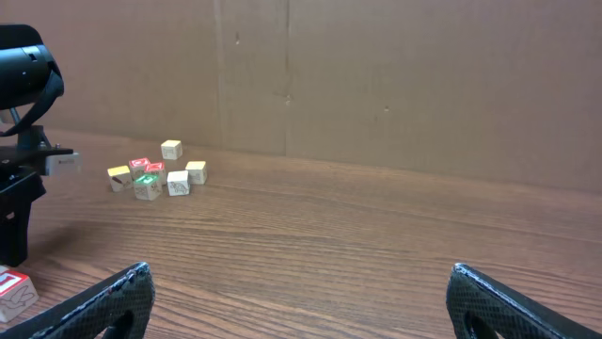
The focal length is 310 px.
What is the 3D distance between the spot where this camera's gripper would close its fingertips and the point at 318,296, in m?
0.247

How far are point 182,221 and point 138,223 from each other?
0.192 ft

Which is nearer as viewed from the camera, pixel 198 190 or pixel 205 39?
pixel 198 190

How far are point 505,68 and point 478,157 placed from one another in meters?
0.161

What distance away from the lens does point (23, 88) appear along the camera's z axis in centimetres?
26.5

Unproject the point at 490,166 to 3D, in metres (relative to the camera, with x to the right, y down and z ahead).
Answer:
(0.361, -0.004, 0.569)

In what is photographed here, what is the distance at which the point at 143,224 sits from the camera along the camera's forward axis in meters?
0.423

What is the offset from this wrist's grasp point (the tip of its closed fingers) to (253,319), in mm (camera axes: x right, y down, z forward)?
(-43, 111, 197)

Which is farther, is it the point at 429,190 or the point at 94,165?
the point at 94,165

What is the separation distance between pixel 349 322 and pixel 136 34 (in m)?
0.670

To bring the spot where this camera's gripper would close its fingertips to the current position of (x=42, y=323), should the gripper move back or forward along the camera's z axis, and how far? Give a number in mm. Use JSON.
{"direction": "back", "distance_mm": 36}

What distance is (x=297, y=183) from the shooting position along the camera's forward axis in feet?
1.795

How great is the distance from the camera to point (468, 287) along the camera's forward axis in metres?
0.083

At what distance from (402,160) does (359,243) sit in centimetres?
26.6

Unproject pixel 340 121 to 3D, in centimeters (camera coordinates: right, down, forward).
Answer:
(8.2, -9.3, 60.2)

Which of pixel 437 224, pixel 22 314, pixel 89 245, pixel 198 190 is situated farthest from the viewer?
pixel 198 190

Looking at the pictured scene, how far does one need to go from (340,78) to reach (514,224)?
0.368 meters

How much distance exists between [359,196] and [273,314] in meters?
0.267

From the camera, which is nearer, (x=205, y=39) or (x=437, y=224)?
(x=437, y=224)

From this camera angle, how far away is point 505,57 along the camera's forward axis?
0.492m

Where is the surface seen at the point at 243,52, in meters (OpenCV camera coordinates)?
(-0.107, -0.225, 0.591)

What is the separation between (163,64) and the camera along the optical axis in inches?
25.40

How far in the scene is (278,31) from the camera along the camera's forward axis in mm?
560

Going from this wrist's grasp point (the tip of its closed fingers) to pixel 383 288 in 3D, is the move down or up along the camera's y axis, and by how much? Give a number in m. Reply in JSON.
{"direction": "down", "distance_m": 0.096}

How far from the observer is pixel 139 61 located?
657 mm

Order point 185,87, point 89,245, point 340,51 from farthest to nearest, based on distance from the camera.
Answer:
point 185,87
point 340,51
point 89,245

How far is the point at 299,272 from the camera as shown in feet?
1.148
